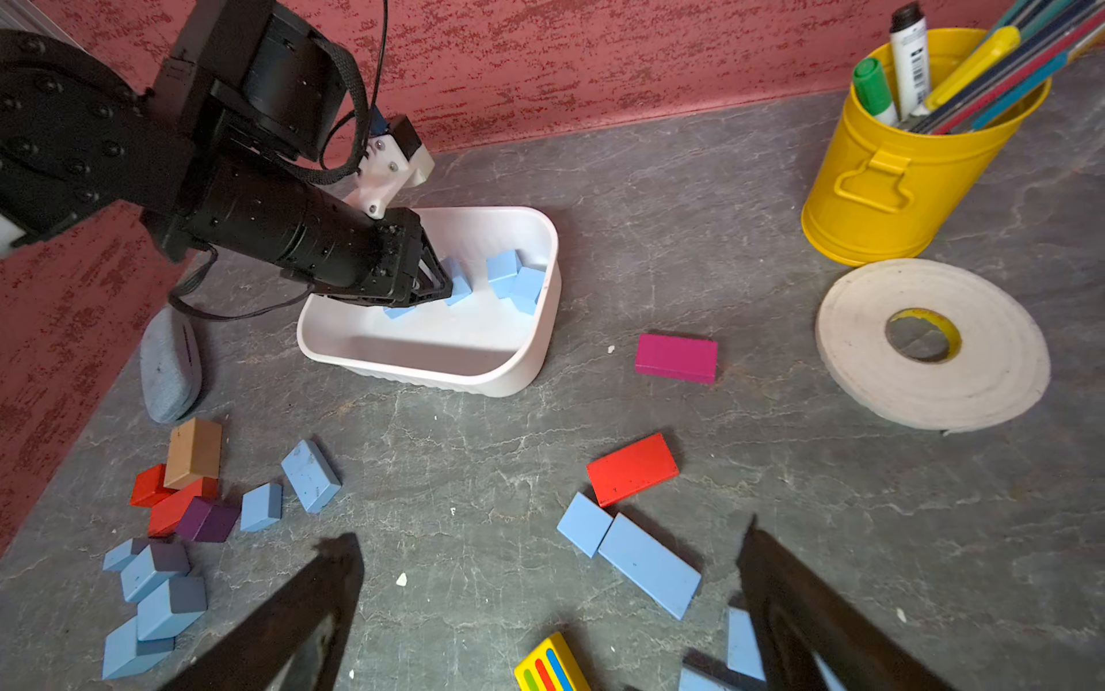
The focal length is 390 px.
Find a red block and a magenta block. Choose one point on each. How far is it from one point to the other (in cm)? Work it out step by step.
Red block: at (631, 470), depth: about 27.8 cm
Magenta block: at (674, 358), depth: about 30.6 cm
Offset in the image plane: about 8.4 cm
Depth offset = 30.6 - 27.8 = 2.8 cm
Distance = sqrt(offset in the image plane^2 + depth offset^2) = sqrt(8.4^2 + 2.8^2) = 8.9 cm
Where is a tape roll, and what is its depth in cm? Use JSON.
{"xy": [933, 341], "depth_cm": 27.5}
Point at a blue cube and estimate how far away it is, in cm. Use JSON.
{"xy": [458, 280], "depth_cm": 39.3}
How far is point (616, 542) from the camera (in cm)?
26.1
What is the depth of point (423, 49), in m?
0.447
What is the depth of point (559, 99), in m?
0.478
